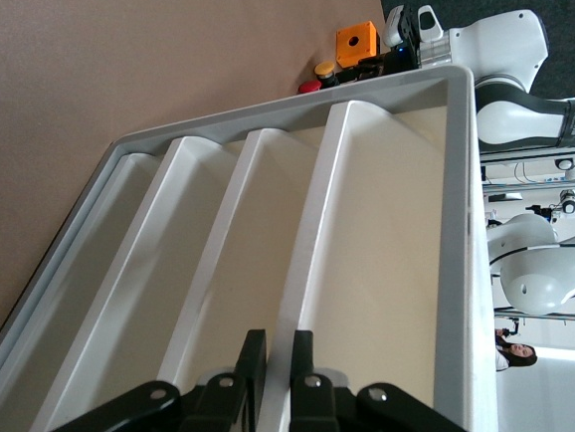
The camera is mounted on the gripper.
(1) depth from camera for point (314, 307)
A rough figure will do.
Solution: Point (314, 307) sits about 7 inches away.
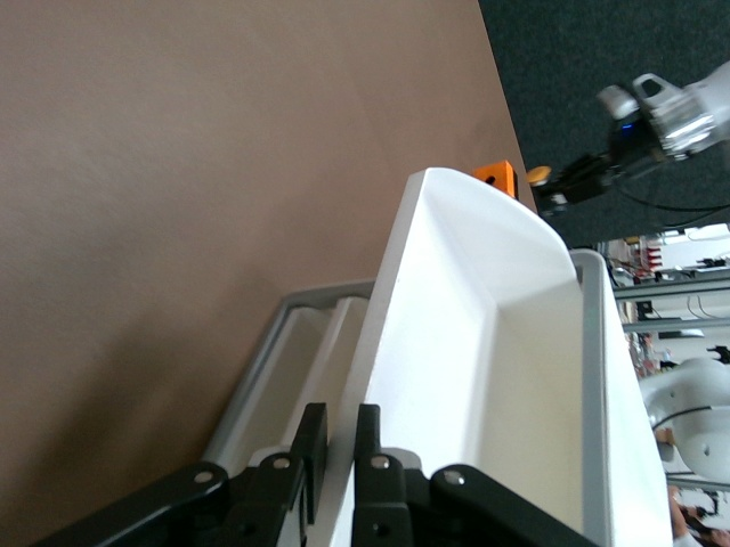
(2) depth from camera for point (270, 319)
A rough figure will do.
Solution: Point (270, 319) sits about 17 inches away.
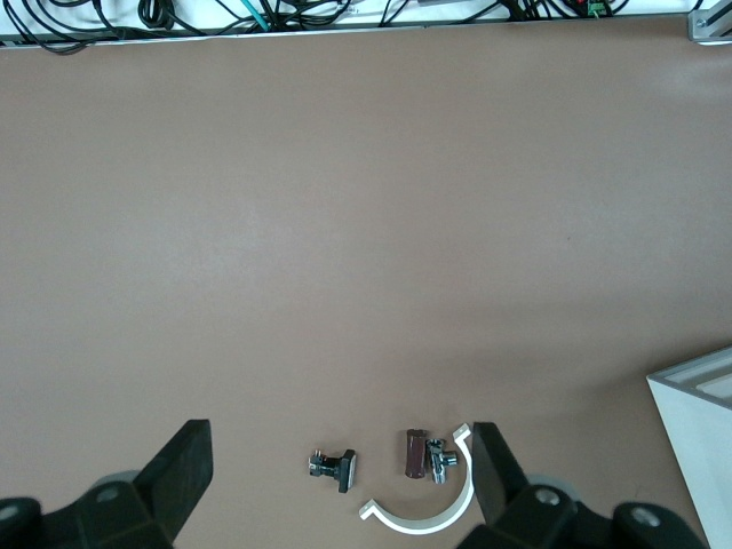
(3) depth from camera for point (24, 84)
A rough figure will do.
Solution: Point (24, 84) sits about 25 inches away.
